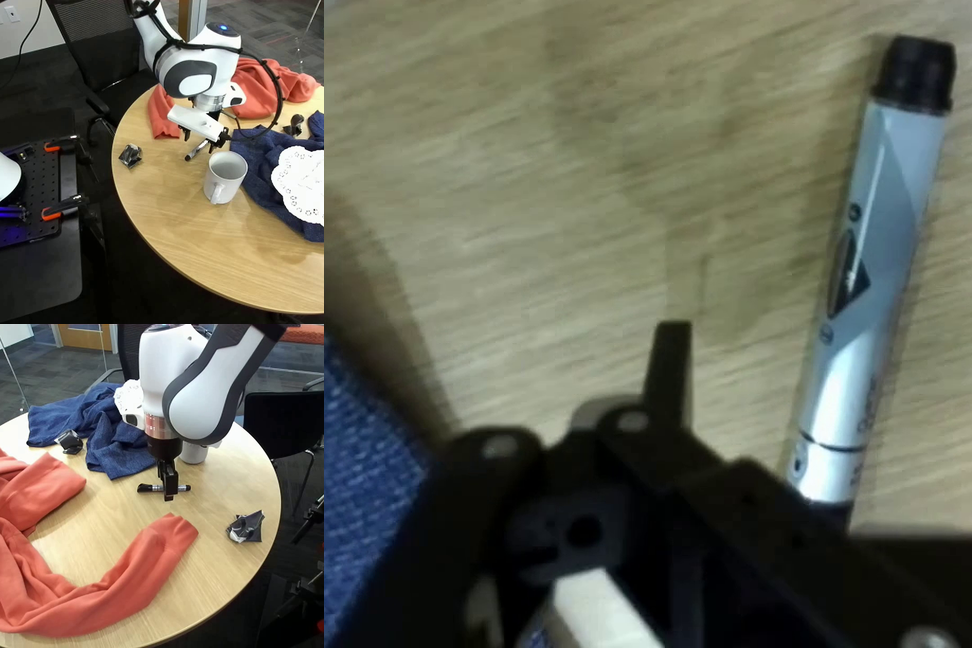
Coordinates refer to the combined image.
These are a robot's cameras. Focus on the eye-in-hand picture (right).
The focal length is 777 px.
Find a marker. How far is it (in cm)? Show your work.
Position in the image: (878, 276)
Opposite edges: (835, 269), (906, 285)
Apparent size = √((906 - 835)² + (285 - 269)²) = 73 px
Physical size ≈ 1.4 cm
Depth = focal length · physical size / apparent size = 777 · 1.4 / 73 = 14.9 cm
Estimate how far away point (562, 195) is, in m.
0.162
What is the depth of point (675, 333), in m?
0.151
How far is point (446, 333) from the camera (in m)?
0.171
